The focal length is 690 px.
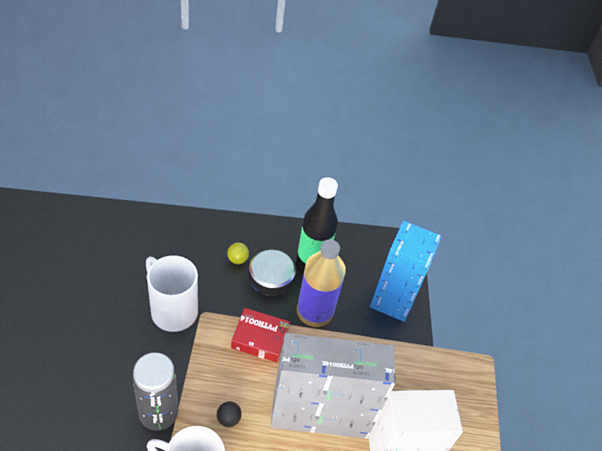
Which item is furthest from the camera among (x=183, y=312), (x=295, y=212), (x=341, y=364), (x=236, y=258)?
(x=295, y=212)

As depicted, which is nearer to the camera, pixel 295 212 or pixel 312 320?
pixel 312 320

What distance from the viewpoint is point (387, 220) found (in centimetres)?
226.5

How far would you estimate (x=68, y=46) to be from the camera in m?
2.632

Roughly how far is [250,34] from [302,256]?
1.763m

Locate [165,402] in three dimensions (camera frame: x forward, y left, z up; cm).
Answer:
(100.7, 19.8, -25.9)

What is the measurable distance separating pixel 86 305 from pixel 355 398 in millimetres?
513

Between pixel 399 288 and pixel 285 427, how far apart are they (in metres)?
0.305

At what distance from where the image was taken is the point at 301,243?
1.244 meters

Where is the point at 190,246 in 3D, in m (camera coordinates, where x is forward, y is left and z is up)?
(1.311, 0.211, -0.039)

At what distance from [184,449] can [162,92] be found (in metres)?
1.733

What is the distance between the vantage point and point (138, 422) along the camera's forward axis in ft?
3.568

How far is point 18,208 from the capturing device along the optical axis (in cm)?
132.1

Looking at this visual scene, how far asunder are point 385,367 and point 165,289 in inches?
17.71

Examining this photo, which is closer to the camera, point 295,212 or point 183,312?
point 183,312

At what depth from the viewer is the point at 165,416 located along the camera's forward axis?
1.044 metres

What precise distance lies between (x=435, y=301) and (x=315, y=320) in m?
0.955

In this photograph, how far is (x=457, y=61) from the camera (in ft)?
9.331

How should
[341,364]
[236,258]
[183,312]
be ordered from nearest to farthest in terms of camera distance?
[341,364] < [183,312] < [236,258]

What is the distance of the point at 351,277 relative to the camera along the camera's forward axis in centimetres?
130.6

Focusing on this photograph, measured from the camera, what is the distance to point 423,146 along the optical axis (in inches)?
98.52

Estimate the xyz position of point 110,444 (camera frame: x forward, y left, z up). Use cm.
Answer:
(106.1, 29.3, -33.8)
